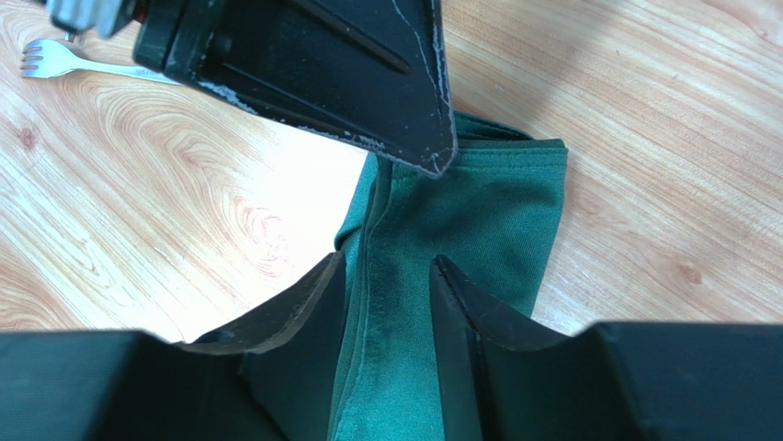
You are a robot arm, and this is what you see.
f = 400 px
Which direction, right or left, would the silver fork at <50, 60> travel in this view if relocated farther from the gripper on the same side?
Left

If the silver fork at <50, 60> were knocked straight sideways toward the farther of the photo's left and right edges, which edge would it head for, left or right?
Right

